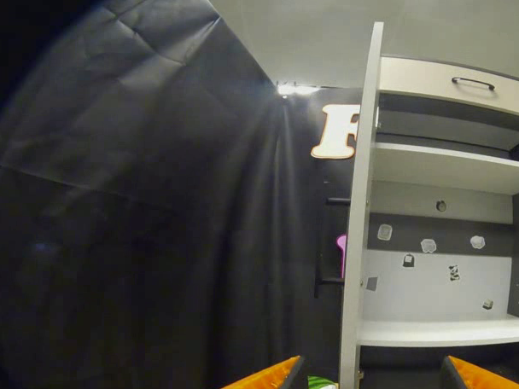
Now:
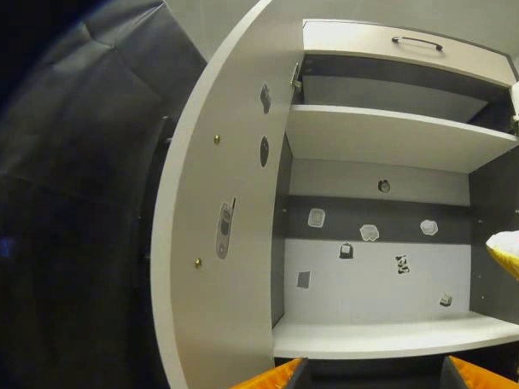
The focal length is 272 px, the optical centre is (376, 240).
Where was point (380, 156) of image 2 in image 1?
[440, 181]
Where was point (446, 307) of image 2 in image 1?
[487, 310]
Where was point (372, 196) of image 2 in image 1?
[431, 214]
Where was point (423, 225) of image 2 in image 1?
[473, 240]
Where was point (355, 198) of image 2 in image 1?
[417, 216]
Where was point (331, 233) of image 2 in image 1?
[396, 245]
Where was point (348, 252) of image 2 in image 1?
[410, 262]
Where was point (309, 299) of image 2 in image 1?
[375, 300]
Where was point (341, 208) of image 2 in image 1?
[406, 224]
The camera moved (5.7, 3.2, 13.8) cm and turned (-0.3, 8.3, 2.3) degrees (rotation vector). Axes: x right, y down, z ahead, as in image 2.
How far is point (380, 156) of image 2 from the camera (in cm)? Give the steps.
Match in image 1: (440, 181)
Lens distortion: too large to triangulate
Depth ≈ 65.2 cm
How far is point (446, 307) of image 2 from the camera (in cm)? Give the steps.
Match in image 1: (487, 310)
Lens distortion: too large to triangulate
Depth ≈ 70.3 cm
